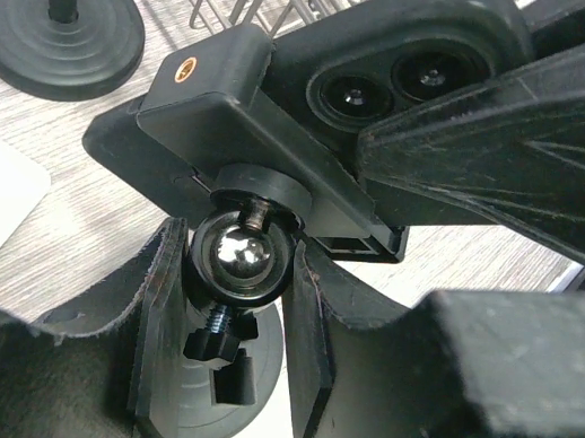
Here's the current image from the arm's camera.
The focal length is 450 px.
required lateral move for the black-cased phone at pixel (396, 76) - right
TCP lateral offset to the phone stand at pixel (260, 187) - 0.7cm right
